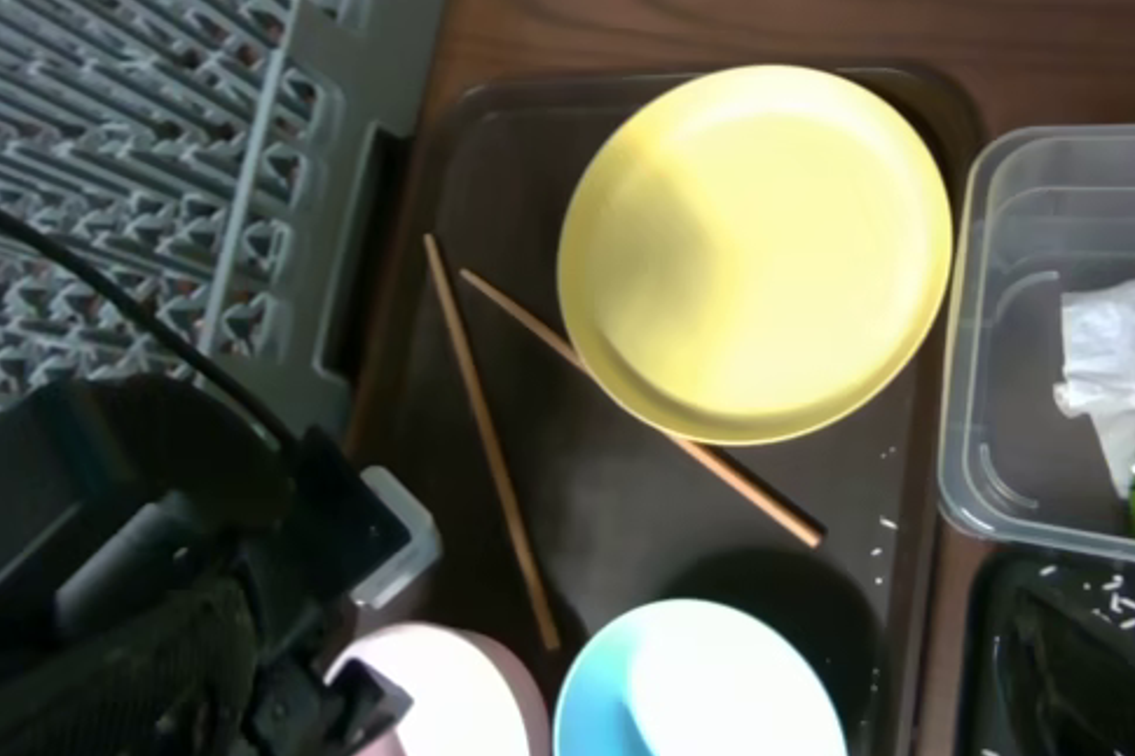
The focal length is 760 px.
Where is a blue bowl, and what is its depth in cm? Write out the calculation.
Pixel: (693, 712)
Edge pixels: (560, 697), (829, 697)
Size in pixels = 829 - 560 = 269 px
True size: about 11.2 cm
Depth = focal length * true size / size in pixels = 760 * 11.2 / 269 = 31.6 cm
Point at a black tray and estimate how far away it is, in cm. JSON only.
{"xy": [647, 530], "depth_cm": 36.8}
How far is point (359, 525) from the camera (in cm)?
28.4
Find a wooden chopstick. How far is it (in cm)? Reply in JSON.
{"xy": [806, 530], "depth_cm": 33.9}
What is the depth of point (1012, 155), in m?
0.25
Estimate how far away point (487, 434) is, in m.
0.40
